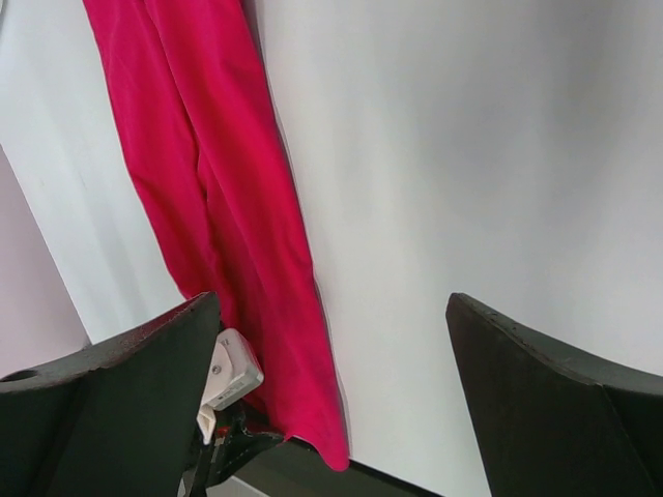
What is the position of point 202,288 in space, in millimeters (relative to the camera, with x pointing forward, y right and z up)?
(414, -133, -47)

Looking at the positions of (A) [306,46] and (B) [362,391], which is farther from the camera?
(B) [362,391]

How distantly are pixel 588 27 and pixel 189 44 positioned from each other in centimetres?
25.8

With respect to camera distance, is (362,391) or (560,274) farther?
(362,391)

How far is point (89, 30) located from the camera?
1.318ft

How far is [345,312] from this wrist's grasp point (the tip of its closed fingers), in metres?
0.185

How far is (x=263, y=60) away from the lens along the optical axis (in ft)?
0.947

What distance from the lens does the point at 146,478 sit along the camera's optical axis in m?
0.092

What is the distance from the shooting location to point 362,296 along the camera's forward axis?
0.313 metres

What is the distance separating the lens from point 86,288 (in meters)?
0.671

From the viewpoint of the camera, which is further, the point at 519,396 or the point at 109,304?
the point at 109,304

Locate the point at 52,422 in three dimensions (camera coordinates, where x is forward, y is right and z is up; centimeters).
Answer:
(6.2, -4.4, -2.8)

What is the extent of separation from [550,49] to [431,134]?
71mm

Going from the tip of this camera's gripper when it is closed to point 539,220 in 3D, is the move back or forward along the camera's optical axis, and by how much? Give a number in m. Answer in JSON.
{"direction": "forward", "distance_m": 0.068}

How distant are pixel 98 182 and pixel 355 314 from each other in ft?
1.274

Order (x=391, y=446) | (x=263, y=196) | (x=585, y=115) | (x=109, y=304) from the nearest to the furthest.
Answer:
(x=585, y=115) < (x=263, y=196) < (x=391, y=446) < (x=109, y=304)

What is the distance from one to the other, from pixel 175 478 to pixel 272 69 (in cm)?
25.9

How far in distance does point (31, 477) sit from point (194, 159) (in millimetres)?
323

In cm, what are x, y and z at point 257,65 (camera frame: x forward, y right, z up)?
(28.1, -5.2, 12.3)

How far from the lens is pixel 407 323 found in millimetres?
296

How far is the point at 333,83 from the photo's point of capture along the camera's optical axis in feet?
0.862

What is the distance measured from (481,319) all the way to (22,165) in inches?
30.62

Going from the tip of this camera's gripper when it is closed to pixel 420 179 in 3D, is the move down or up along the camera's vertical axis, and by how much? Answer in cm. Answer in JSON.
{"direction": "up", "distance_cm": 5.6}

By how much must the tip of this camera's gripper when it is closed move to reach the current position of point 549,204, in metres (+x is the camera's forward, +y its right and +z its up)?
(0.062, 0.116, 0.037)

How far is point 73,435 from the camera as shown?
2.62 inches

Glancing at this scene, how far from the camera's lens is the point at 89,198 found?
543 millimetres

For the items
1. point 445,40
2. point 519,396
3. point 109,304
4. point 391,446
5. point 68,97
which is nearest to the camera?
point 519,396
